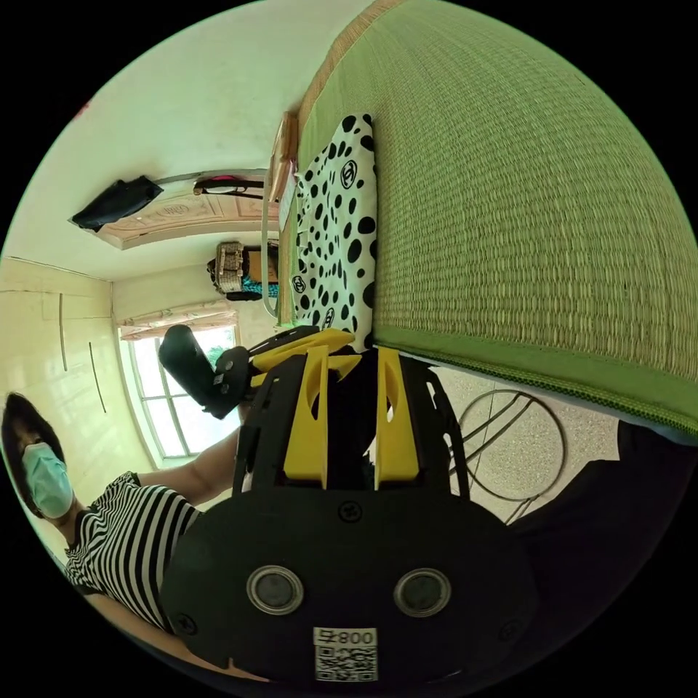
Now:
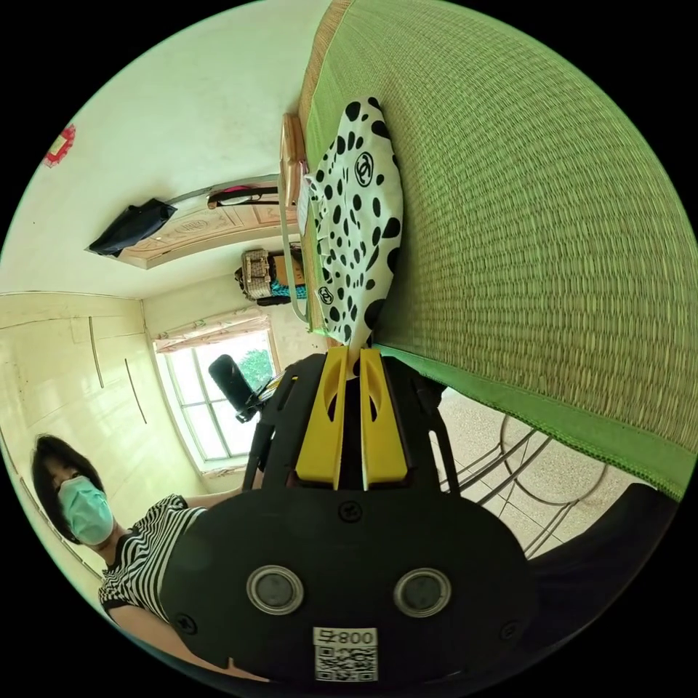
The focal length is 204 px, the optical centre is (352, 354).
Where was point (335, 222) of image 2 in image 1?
[316, 218]
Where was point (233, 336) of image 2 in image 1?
[199, 329]
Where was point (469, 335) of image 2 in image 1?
[416, 302]
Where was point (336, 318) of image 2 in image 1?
[306, 306]
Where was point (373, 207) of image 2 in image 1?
[349, 206]
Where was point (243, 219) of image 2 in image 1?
[224, 210]
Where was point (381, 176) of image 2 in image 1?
[361, 181]
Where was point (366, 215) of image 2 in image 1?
[343, 213]
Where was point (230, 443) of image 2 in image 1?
[189, 441]
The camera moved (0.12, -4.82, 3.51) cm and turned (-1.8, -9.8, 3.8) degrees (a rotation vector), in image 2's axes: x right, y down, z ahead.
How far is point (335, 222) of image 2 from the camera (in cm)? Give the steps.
Same point in image 1: (316, 218)
Lens distortion: too large to triangulate
Depth ≈ 35.1 cm
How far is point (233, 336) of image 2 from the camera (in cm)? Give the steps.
Same point in image 1: (199, 329)
Lens distortion: too large to triangulate
Depth ≈ 302.4 cm
